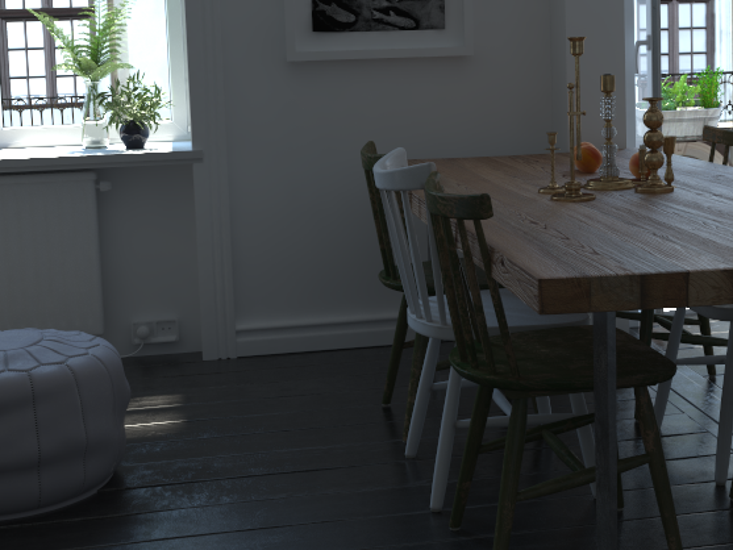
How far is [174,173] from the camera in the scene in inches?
169

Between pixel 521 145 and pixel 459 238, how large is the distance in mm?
1883

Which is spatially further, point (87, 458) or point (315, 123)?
point (315, 123)

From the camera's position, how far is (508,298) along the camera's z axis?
3.06 metres

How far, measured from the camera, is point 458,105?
14.0ft

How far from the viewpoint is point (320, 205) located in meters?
4.28

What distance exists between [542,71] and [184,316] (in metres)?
1.63

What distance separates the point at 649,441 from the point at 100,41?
9.17ft

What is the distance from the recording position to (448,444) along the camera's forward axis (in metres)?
2.82

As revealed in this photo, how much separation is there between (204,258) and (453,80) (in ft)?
3.67

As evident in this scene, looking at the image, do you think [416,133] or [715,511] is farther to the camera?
[416,133]

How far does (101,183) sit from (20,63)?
70cm

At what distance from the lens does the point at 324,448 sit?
3.31 metres

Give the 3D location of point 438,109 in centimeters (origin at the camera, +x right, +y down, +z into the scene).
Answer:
(27, -61, 427)

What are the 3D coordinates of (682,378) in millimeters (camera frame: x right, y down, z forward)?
(1033, 337, 3781)

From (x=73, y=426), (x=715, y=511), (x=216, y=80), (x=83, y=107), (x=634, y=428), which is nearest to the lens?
(x=715, y=511)

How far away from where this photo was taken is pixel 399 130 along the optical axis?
4270 millimetres

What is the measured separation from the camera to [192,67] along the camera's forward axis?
4.11 m

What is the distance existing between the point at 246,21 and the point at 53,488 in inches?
74.1

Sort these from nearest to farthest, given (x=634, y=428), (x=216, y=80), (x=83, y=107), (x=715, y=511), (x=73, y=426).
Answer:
(x=715, y=511) → (x=73, y=426) → (x=634, y=428) → (x=216, y=80) → (x=83, y=107)

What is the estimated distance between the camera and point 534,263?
204cm

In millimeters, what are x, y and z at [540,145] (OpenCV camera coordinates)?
(659, -491, 4345)
